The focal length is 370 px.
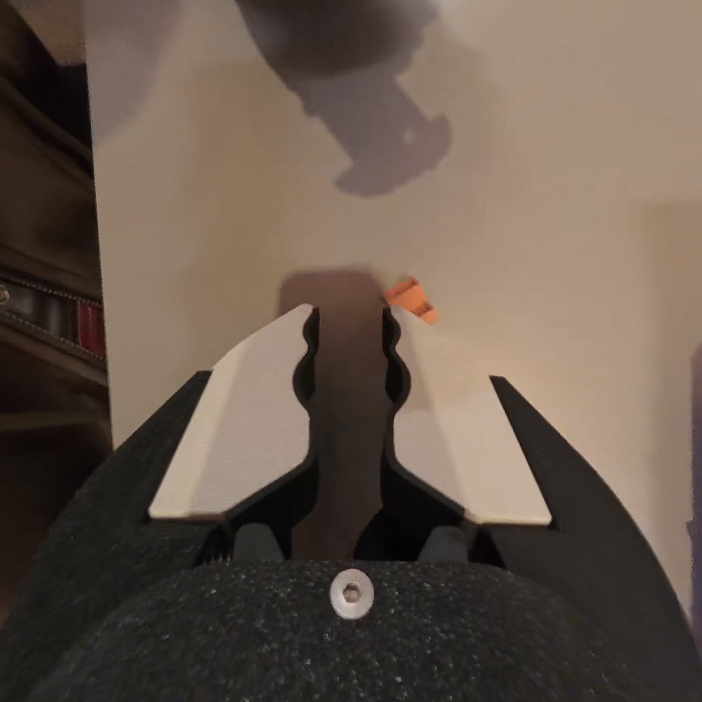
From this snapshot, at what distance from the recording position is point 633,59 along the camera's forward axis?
16.4cm

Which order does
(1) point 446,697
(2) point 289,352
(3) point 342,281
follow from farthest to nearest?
(3) point 342,281 > (2) point 289,352 > (1) point 446,697

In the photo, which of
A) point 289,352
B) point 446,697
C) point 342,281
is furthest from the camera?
point 342,281

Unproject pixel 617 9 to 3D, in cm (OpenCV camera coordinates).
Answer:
(12.4, -16.0, 16.6)

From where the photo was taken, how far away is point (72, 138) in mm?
198

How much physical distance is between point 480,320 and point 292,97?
144mm

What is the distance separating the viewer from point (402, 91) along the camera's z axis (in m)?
0.175

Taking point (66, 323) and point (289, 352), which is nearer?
point (289, 352)

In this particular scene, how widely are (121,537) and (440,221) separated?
6.32 inches

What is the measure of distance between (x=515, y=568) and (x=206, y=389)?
0.071 m

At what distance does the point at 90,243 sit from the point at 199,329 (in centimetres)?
8.4

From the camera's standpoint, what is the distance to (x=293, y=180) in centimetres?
17.7

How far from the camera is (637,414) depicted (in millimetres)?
155

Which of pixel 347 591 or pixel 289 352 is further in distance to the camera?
pixel 289 352

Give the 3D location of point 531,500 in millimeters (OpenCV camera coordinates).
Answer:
(32, 26, 68)

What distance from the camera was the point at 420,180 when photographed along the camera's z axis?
0.171 metres

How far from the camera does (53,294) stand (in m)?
0.174

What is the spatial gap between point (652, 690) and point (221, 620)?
0.053 metres

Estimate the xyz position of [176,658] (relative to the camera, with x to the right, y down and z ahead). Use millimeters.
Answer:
(-20, 36, 46)

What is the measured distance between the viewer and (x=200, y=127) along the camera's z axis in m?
0.184

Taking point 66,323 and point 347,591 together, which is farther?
point 66,323

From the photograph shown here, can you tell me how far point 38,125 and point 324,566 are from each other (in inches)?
9.55

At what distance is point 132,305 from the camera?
181 millimetres
